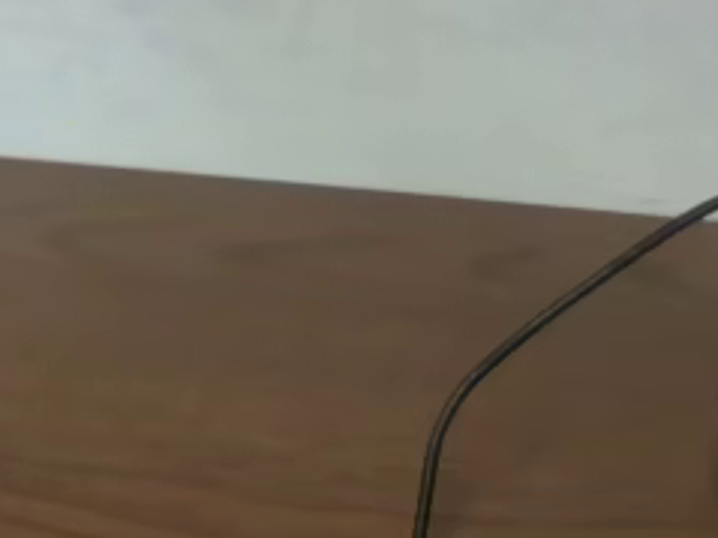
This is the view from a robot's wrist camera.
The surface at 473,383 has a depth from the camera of 42.2 centimeters.
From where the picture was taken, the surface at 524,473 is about 38.0 centimeters away.
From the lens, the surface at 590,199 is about 61.5 centimeters away.
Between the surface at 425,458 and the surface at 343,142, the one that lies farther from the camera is the surface at 343,142.
